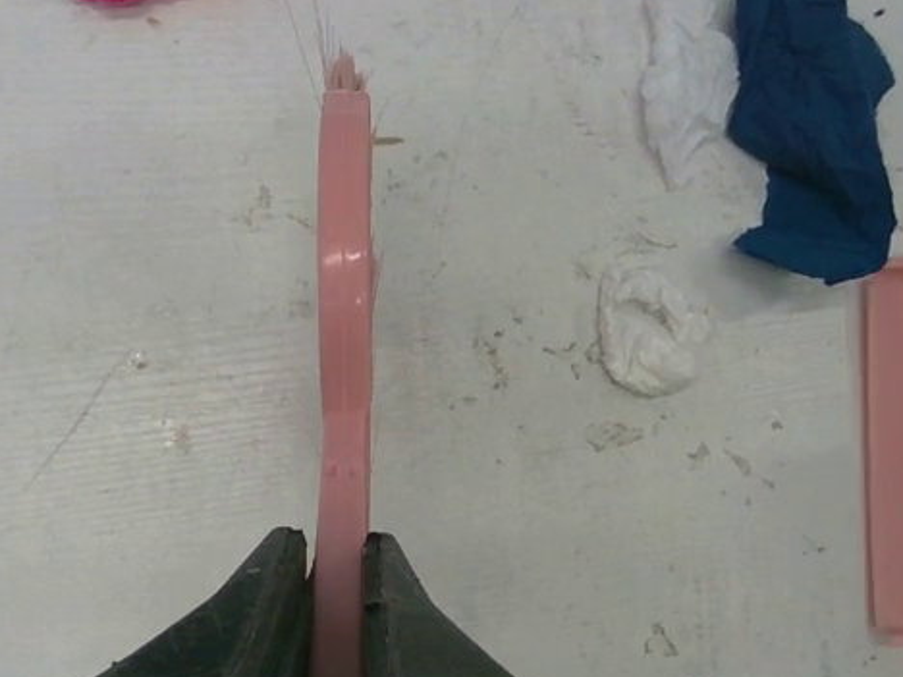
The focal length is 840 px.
Tell me the width of the white wad at pixel (651, 326) in the real world. (Unit: centimetres) Reply in plain English.
From the image, the width of the white wad at pixel (651, 326) is estimated at 4.6cm.
Compare the depth of the pink brush at pixel (340, 290) and the dark blue scrap at pixel (817, 124); which is closer to the camera? Reply in plain English.
Comparing the pink brush at pixel (340, 290) with the dark blue scrap at pixel (817, 124), the nearer to the camera is the pink brush.
